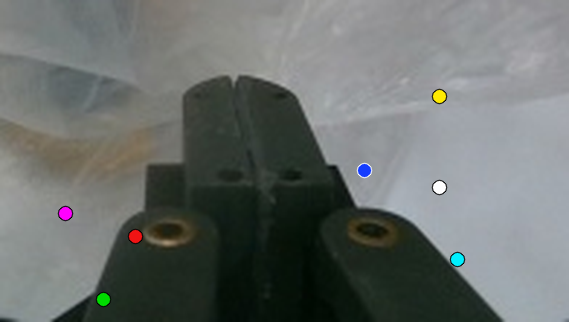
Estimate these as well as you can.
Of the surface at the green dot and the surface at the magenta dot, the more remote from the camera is the surface at the magenta dot.
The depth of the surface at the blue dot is 227 millimetres.
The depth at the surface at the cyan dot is 214 millimetres.
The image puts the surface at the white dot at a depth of 230 millimetres.
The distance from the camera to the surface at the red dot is 73 millimetres.
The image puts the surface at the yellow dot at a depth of 252 millimetres.
